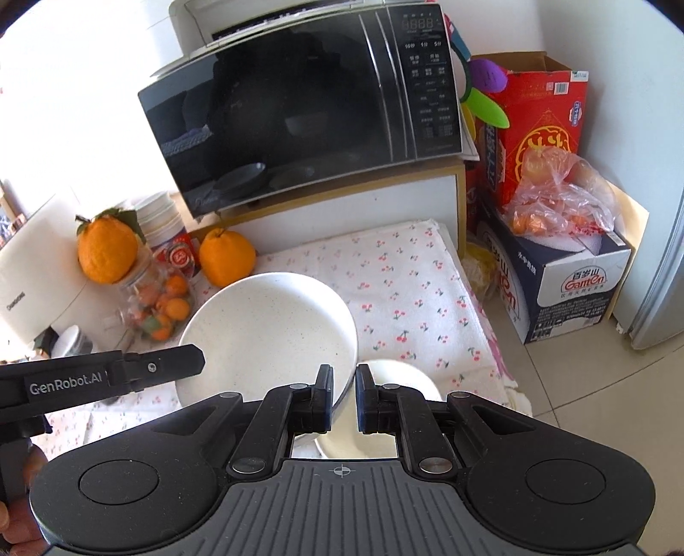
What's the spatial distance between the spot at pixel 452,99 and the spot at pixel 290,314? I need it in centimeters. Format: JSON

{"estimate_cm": 38.0}

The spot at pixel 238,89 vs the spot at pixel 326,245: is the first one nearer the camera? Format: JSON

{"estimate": true}

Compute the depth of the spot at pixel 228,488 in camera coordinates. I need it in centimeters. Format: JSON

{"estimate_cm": 5.0}

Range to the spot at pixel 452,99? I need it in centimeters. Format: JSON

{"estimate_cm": 36.2}

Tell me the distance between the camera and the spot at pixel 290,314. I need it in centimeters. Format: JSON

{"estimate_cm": 18.1}

